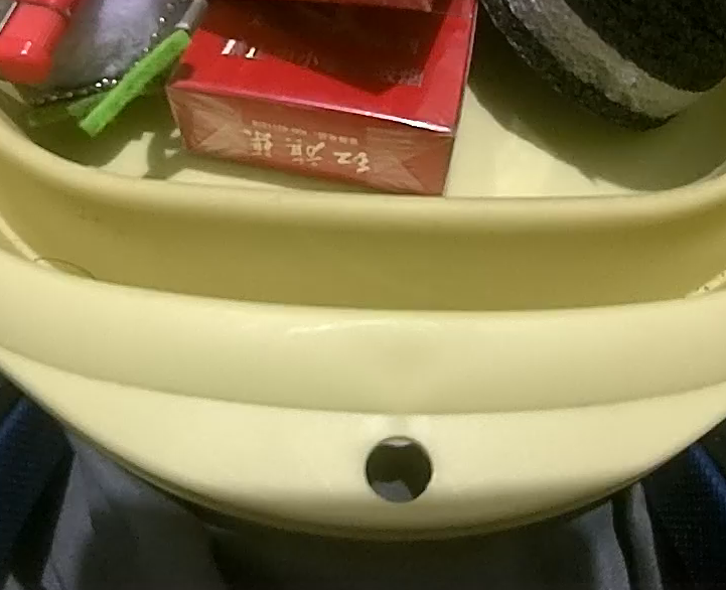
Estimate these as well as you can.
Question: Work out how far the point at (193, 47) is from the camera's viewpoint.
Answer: Roughly 159 millimeters.

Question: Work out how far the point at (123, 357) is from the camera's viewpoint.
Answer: Roughly 80 millimeters.

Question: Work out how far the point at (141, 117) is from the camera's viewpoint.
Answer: Roughly 179 millimeters.

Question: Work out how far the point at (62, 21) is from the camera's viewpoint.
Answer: Roughly 143 millimeters.

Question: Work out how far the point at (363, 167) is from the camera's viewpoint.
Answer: Roughly 161 millimeters.

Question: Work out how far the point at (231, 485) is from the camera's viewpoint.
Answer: Roughly 79 millimeters.

